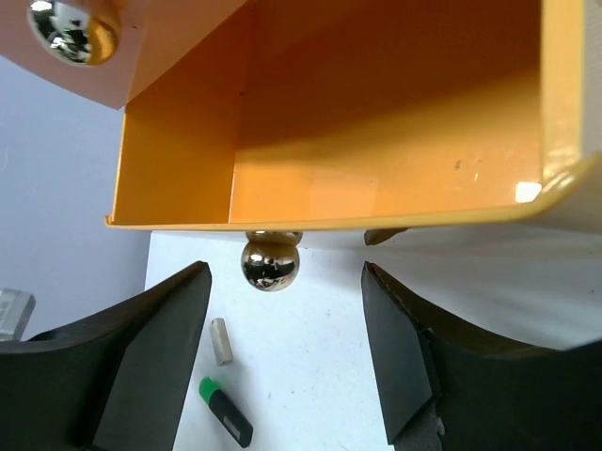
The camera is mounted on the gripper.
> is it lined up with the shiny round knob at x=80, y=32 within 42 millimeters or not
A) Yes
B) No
B
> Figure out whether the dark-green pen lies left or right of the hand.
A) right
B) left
B
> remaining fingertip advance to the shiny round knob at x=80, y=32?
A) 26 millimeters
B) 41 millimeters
B
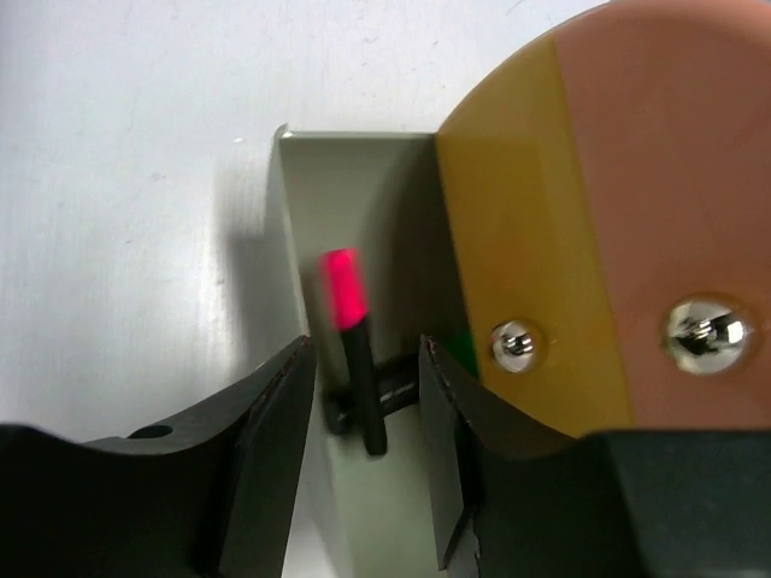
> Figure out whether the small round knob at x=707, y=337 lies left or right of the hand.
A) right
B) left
A
